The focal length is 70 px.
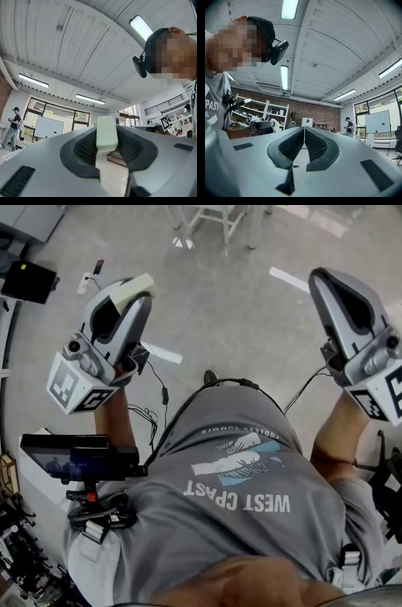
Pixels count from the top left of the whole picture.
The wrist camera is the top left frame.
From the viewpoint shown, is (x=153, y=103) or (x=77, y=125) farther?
(x=153, y=103)

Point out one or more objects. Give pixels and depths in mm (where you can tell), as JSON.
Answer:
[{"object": "whiteboard", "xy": [48, 127], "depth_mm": 2651}, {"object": "person", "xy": [14, 125]}]

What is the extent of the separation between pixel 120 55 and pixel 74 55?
110.3 cm

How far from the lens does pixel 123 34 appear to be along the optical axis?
0.857 m

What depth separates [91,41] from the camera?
1159 mm

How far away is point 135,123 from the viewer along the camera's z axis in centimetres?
656.1

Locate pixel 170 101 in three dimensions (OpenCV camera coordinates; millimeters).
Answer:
(7704, 485, 5271)

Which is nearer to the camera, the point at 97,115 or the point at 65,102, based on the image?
the point at 65,102

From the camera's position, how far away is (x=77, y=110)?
168.48 inches

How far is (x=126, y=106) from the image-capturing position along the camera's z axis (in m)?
3.593

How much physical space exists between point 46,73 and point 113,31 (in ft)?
7.039

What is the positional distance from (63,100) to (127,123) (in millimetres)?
5664

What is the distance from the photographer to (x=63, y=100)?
143.97 inches

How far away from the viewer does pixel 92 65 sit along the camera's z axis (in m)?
1.738

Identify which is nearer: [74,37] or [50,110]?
[74,37]

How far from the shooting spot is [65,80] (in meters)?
2.115

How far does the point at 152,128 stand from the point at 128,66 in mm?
1824

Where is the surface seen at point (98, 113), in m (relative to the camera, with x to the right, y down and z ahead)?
(-0.022, 1.035, 4.624)
